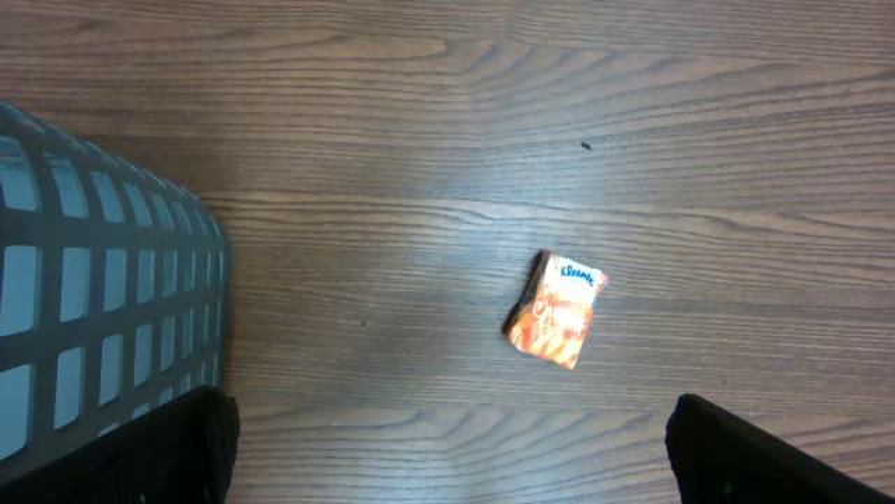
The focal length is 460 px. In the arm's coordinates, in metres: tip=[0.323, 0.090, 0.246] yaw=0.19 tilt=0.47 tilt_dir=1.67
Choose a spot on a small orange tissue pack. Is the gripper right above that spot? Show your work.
Small orange tissue pack: at (551, 319)
Where the gripper would land: (431, 300)
Offset right in the picture: about 0.085 m
Offset up in the picture: about -0.010 m
Picture right, in the arm's axes = (cos(yaw), sin(yaw)) = (cos(0.19), sin(0.19)) = (0.982, 0.189)
Picture up, in the arm's axes = (-sin(yaw), cos(yaw)) = (-0.189, 0.982)
Move = offset right * picture right + offset up * picture up = 0.085 * (0.982, 0.189) + (-0.010) * (-0.189, 0.982) = (0.085, 0.006) m
Target = tip + move = (0.323, 0.090) + (0.085, 0.006) = (0.408, 0.096) m
Length of the move = sqrt(0.085^2 + 0.006^2) = 0.085 m
Lined up (within 0.02 m)? 0.085 >= 0.02, so no
